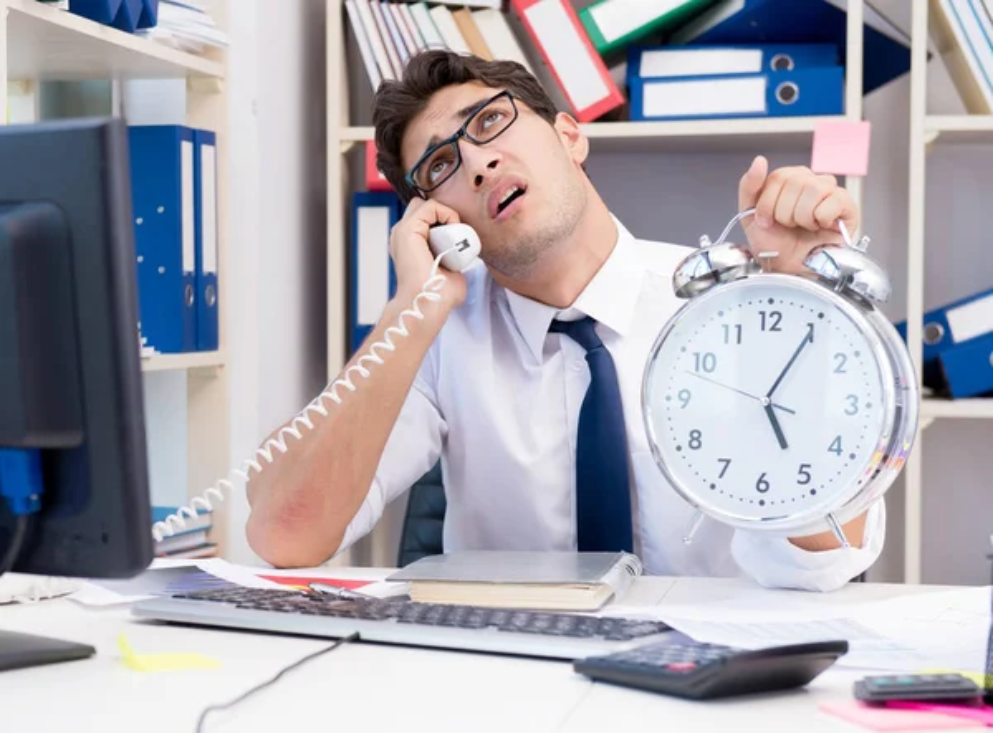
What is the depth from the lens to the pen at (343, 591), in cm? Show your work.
Opposite edges: (308, 586), (370, 598)
True size across the line of sight ≈ 6.9 cm
Size in pixels = sqrt((370 - 308)^2 + (598 - 586)^2) = 63 px
Focal length ≈ 1220 px
Distance from the camera = focal length * true size / size in pixels = 1220 * 6.9 / 63 = 133.6 cm
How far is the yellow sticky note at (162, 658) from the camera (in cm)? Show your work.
Opposite edges: (117, 640), (218, 665)
True size across the line of sight ≈ 9.0 cm
Size in pixels = sqrt((218 - 117)^2 + (665 - 640)^2) = 104 px
Distance from the camera = focal length * true size / size in pixels = 1220 * 9.0 / 104 = 105.6 cm
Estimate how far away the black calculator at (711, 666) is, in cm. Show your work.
Opposite edges: (573, 666), (831, 666)
True size across the line of sight ≈ 19.8 cm
Size in pixels = 831 - 573 = 258 px
Distance from the camera = focal length * true size / size in pixels = 1220 * 19.8 / 258 = 93.6 cm
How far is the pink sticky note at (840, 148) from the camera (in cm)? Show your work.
Opposite edges: (811, 148), (870, 148)
True size across the line of sight ≈ 11.5 cm
Size in pixels = 870 - 811 = 59 px
Distance from the camera = focal length * true size / size in pixels = 1220 * 11.5 / 59 = 237.8 cm
